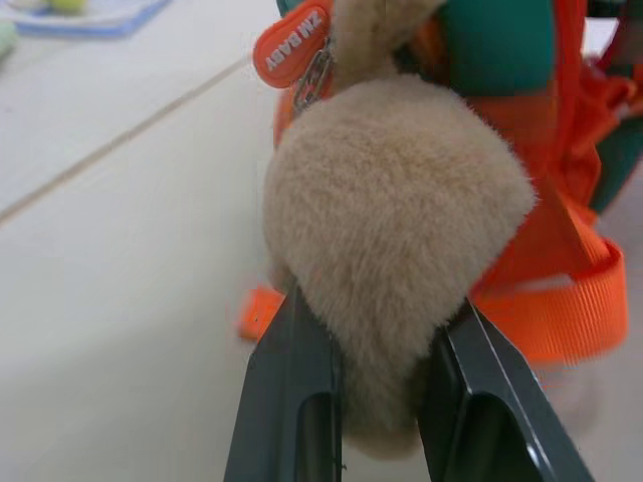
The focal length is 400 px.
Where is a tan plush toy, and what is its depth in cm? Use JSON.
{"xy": [391, 241], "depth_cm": 6.3}
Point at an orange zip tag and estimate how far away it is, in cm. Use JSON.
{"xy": [292, 45], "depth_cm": 10.1}
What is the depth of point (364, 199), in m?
0.07
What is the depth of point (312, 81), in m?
0.09
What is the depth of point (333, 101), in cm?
8.0
